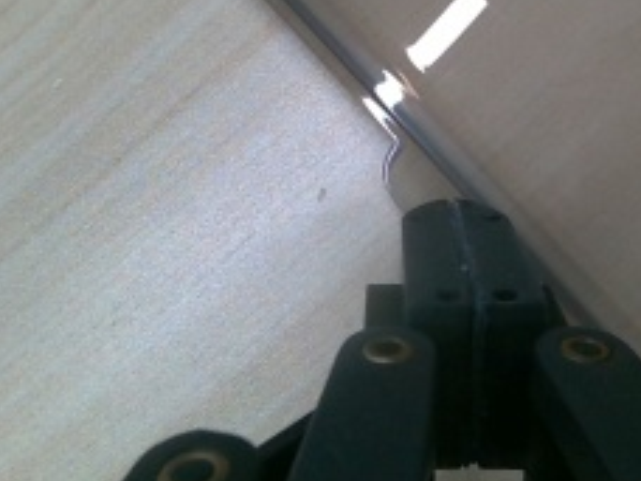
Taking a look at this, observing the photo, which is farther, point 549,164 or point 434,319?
point 549,164

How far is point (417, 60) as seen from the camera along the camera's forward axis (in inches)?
4.50

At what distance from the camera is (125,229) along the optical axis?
0.12 metres

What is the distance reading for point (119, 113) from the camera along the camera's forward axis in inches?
4.78

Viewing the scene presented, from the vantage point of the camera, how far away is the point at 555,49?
111mm

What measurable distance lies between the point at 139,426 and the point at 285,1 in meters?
0.09

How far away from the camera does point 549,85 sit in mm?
111

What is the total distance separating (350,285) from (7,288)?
6.5 cm

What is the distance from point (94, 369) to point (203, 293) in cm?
2.5

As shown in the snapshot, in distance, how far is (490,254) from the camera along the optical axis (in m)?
0.08

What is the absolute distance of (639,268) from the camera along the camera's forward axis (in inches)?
4.25

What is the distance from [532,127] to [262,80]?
2.06 inches

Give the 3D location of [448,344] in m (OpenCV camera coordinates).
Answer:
(0.016, 0.013, 0.074)

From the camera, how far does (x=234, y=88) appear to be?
0.12 meters

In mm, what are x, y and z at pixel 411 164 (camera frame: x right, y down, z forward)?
(18, -14, 114)

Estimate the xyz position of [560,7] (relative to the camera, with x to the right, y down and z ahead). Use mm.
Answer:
(46, -45, 111)

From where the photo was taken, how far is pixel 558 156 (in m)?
0.11

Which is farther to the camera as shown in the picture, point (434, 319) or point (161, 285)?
point (161, 285)

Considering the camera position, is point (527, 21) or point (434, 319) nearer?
point (434, 319)

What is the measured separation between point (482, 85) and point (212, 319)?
0.221 ft

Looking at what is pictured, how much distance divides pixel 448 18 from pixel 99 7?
0.07m
